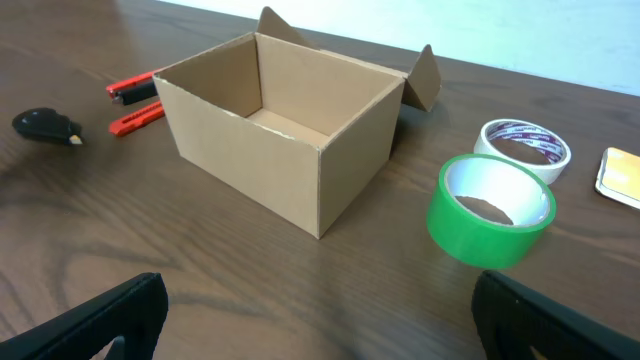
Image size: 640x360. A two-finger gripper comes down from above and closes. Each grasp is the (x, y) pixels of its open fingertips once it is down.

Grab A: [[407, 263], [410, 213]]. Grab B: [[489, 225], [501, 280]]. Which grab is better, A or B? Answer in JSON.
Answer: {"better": "B", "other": "misses"}

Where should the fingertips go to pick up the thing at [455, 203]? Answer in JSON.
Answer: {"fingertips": [[417, 186], [464, 199]]}

